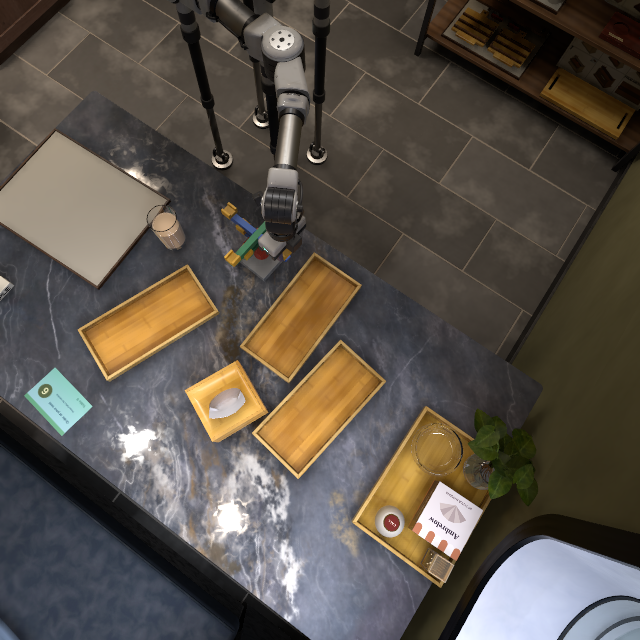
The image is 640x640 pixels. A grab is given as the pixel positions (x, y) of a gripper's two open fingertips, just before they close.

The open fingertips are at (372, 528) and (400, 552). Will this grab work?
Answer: No

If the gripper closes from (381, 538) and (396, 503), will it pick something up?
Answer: Yes

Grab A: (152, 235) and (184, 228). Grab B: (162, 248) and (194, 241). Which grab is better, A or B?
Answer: A

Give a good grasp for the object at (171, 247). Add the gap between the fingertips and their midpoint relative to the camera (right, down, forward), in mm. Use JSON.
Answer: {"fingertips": [[155, 240], [184, 225]], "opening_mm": 84, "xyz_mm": [-387, -224, 1274]}

